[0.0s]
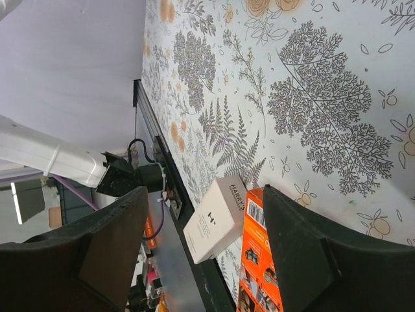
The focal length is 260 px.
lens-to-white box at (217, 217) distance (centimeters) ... 29.1
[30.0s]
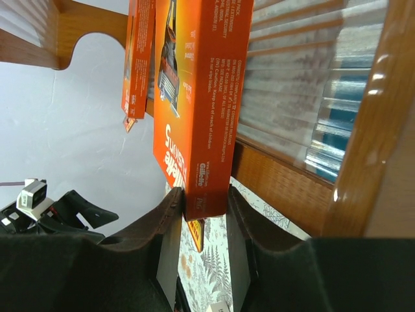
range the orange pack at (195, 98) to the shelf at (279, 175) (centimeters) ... 4.9
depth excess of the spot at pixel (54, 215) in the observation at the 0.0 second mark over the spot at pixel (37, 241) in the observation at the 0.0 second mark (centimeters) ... 227.0
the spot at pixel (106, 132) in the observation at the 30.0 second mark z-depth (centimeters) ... 73.6
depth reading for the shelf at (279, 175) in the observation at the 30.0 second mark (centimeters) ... 10.6
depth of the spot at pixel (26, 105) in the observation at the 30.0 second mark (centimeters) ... 63.6
